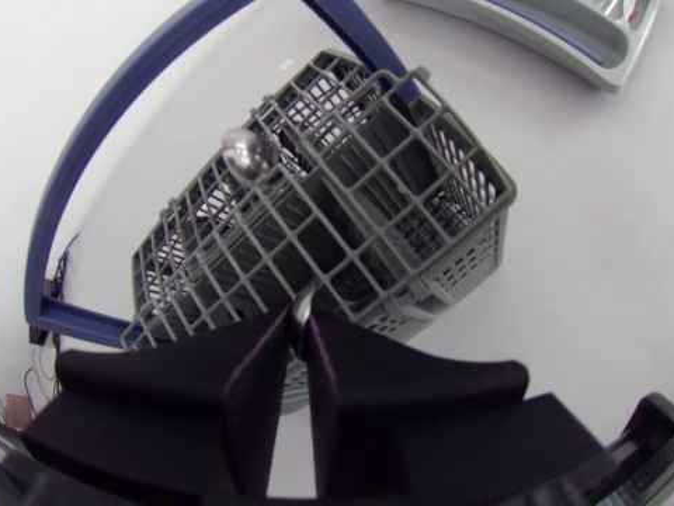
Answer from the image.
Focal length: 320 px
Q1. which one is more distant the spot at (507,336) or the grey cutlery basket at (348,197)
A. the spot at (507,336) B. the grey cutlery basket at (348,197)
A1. A

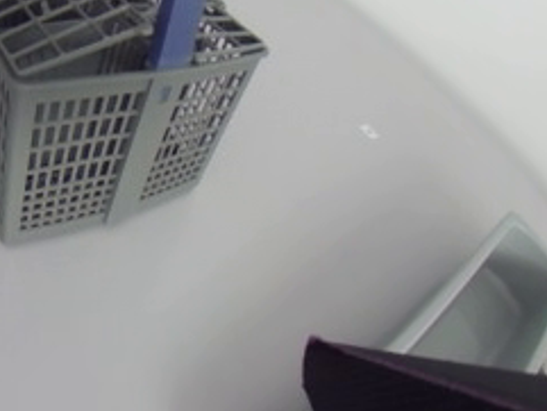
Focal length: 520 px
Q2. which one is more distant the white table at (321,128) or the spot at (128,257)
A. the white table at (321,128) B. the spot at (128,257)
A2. A

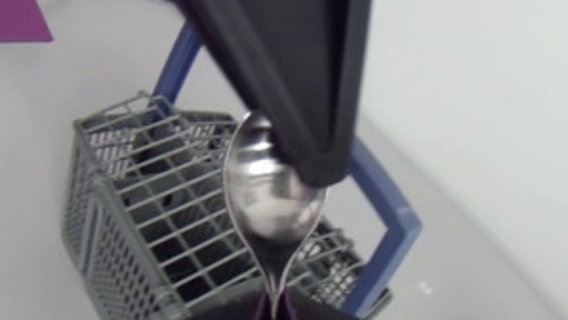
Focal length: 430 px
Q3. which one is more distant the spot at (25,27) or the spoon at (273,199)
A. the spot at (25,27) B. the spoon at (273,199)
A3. A

